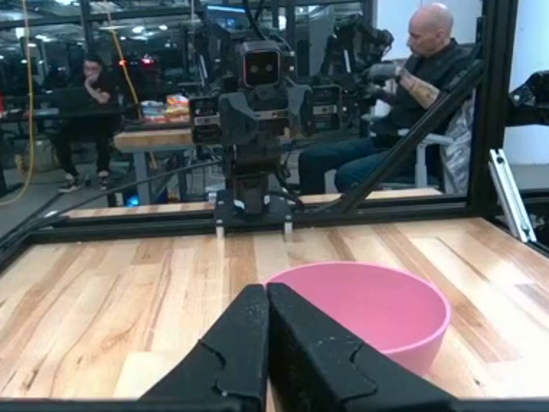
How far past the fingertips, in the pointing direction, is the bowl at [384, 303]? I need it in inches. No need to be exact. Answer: 10 inches.
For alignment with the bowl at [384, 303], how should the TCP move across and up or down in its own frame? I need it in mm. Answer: Right: 126 millimeters, down: 150 millimeters.
